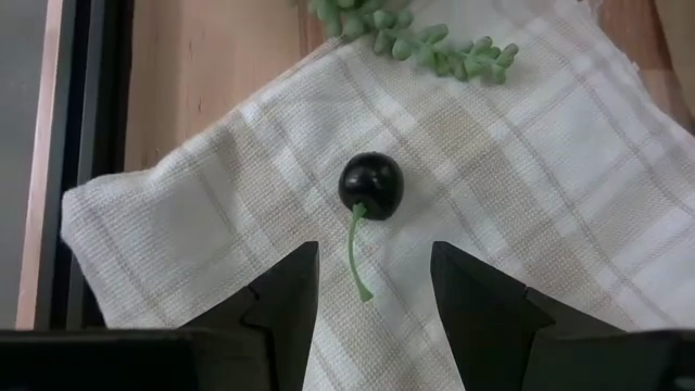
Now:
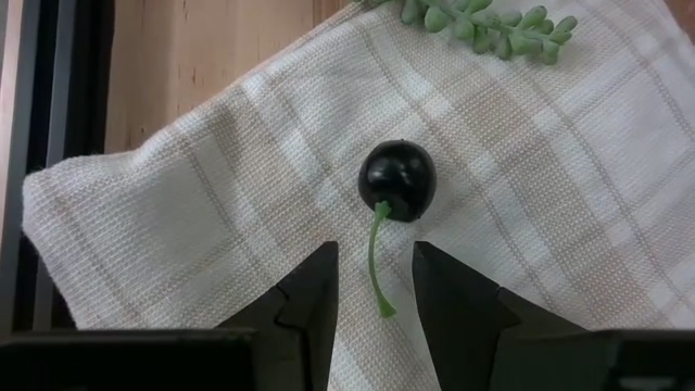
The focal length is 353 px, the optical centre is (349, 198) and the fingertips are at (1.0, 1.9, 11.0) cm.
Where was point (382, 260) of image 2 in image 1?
[362, 254]
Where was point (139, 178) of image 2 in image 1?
[156, 191]
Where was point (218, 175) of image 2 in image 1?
[221, 187]
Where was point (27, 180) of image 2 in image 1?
[66, 195]
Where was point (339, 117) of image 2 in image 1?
[322, 135]
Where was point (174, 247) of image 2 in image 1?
[185, 247]
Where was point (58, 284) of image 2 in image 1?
[89, 280]
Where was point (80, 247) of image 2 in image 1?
[109, 248]
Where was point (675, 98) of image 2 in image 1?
[609, 108]
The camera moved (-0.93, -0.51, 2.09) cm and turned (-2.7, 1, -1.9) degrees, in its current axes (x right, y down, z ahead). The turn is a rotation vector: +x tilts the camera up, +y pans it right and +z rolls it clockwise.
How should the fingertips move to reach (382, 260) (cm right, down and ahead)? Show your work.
Same point in image 1: (362, 254)
Lens distortion: small
Without the rotation = (362, 254) rotated by (2.7, -1, 1.9) degrees = (354, 237)
Disparity in x = 354 - 382 = -28 px
Pixels from centre = 354 - 349 = 5 px
Depth = (focal length * move right - pixels from centre * move ahead) / disparity = (353 * (-0.93) - 5 * 2.09) / (-28) = (-328.29 - 10.45) / (-28) = -338.74 / (-28) = 12.1 cm
Right of the camera = (x - centre x) * depth / focal length = (382 - 349) * 12.1 / 353 = 1.1 cm
Down from the camera = (y - centre y) * depth / focal length = (260 - 198) * 12.1 / 353 = 2.1 cm
From the fingertips = (right, down, depth) - fingertips = (1.1, 2.1, 12.1) - (1.0, 1.9, 11.0) = (0.1, 0.2, 1.1) cm
Between the fingers? maybe
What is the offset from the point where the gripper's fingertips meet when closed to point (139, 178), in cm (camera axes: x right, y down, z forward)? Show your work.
Same point in image 1: (156, 191)
Lens distortion: small
Without the rotation = (156, 191) rotated by (2.7, -1, 1.9) degrees = (148, 168)
Disparity in y = 168 - 178 = -10 px
Pixels from centre = 168 - 198 = -30 px
Depth = (focal length * move down - pixels from centre * move ahead) / disparity = (353 * (-0.51) - (-30) * 2.09) / (-10) = (-180.03 - (-62.7)) / (-10) = -117.33 / (-10) = 11.7 cm
Right of the camera = (x - centre x) * depth / focal length = (139 - 349) * 11.7 / 353 = -7.0 cm
Down from the camera = (y - centre y) * depth / focal length = (178 - 198) * 11.7 / 353 = -0.7 cm
From the fingertips = (right, down, depth) - fingertips = (-7.0, -0.7, 11.7) - (1.0, 1.9, 11.0) = (-8.0, -2.6, 0.7) cm
Between the fingers? no
